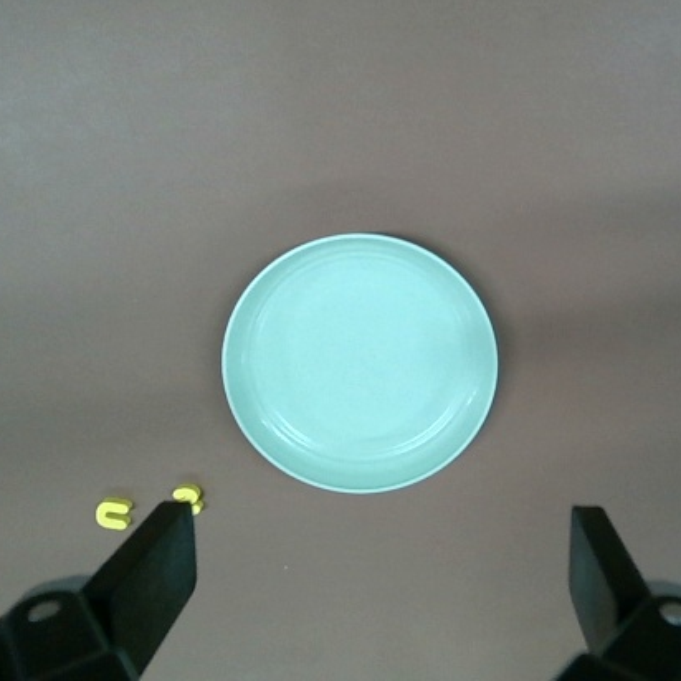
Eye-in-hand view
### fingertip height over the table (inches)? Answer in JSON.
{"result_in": 12.5}

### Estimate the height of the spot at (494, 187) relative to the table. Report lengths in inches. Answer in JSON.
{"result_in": 0.0}

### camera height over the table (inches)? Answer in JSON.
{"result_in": 18.2}

